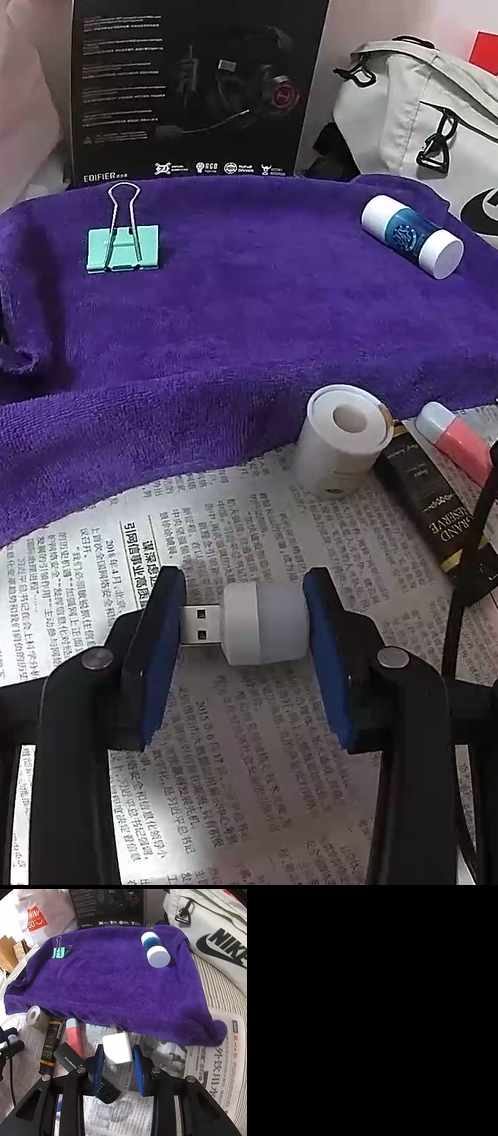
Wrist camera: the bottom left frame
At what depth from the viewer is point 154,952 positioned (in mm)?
151

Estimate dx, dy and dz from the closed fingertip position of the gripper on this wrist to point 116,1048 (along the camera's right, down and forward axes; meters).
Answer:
(-0.003, -0.008, -0.020)

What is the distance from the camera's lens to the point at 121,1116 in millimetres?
87

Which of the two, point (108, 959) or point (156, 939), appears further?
point (108, 959)

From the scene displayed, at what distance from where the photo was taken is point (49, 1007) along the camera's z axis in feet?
0.400

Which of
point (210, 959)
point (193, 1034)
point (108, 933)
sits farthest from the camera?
point (108, 933)

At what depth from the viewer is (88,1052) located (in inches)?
4.98

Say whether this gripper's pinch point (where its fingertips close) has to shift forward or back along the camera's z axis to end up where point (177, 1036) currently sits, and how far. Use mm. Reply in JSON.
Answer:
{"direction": "back", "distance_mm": 19}

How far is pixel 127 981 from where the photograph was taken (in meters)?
0.166

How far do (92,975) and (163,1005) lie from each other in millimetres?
117

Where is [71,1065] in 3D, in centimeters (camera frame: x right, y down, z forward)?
(-5.1, 5.1, 9.7)

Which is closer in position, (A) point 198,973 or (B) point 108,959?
(A) point 198,973

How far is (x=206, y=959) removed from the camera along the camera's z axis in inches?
7.27

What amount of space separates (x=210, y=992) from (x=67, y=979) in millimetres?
249

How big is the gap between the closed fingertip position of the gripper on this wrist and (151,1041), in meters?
0.038

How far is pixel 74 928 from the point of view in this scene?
0.297m

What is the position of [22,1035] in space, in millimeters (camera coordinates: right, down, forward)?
(-171, 36, 141)

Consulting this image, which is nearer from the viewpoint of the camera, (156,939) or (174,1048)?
(174,1048)

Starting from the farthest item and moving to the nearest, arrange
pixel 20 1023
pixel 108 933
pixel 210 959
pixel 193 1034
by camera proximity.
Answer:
pixel 108 933, pixel 210 959, pixel 20 1023, pixel 193 1034

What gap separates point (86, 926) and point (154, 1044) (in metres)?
0.391

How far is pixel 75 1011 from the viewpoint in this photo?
0.116 metres

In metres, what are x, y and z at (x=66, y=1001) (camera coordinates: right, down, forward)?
(-0.063, -0.013, 0.119)

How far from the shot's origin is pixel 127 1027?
12.2cm

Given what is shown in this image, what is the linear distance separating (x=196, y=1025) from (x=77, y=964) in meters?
0.213

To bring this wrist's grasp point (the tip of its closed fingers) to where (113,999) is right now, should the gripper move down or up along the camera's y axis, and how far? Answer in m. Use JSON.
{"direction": "up", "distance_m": 0.060}

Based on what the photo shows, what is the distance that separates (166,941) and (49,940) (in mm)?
293

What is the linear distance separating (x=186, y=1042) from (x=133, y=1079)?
0.071 meters
